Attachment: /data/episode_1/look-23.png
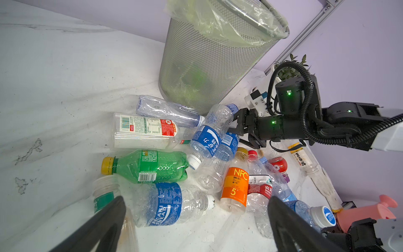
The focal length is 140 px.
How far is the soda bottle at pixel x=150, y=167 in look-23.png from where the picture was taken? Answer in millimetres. 264 millimeters
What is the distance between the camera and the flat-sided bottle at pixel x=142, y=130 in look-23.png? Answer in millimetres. 284 millimeters
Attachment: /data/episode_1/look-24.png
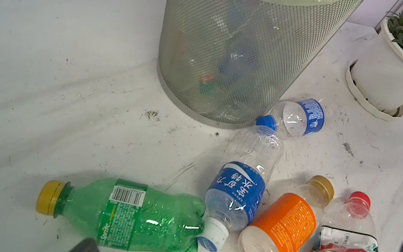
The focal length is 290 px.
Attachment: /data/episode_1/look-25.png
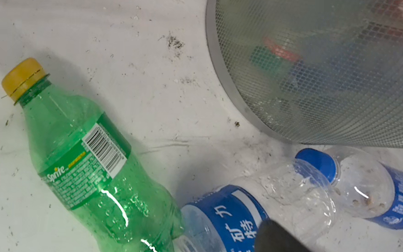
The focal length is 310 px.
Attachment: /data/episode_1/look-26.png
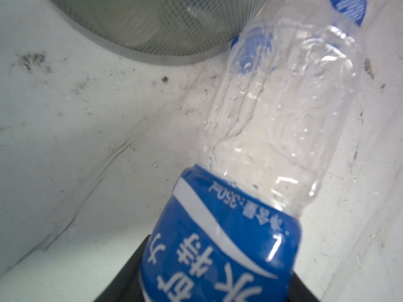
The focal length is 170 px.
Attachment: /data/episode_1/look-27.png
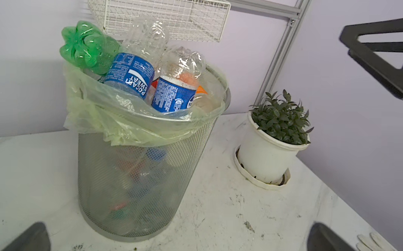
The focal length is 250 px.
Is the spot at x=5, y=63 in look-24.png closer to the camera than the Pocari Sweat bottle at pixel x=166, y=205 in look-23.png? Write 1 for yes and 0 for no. 0
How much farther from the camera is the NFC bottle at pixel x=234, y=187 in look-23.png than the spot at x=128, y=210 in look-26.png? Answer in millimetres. 169 millimeters
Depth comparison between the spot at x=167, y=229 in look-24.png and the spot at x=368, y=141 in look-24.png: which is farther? the spot at x=368, y=141 in look-24.png
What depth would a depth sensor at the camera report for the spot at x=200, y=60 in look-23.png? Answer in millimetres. 298 millimeters
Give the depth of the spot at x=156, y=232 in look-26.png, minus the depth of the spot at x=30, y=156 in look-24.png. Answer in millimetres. -308 millimeters
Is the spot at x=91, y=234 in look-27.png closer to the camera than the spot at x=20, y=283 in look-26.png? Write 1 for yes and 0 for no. 0
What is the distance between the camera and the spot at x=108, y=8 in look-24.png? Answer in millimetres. 533 millimeters
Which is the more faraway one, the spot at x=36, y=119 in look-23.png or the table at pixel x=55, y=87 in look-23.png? the table at pixel x=55, y=87 in look-23.png
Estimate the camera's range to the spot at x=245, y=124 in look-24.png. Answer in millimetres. 468 millimeters
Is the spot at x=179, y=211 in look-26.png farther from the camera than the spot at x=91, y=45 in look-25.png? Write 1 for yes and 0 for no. 0
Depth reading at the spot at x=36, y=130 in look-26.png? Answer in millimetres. 134 millimeters
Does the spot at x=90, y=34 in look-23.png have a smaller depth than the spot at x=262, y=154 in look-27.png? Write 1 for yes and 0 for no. 1
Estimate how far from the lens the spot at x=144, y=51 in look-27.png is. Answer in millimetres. 362 millimeters
